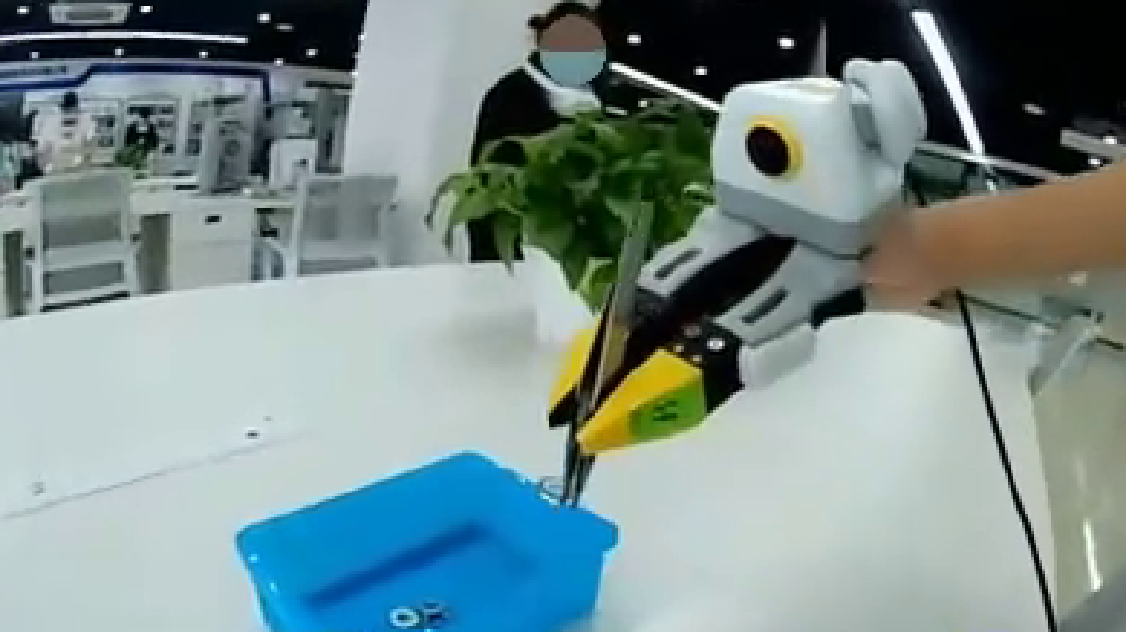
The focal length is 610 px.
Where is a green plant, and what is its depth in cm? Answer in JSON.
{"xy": [561, 189], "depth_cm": 68.7}
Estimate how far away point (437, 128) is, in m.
2.909
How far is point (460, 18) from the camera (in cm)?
277.3
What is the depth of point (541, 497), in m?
0.340
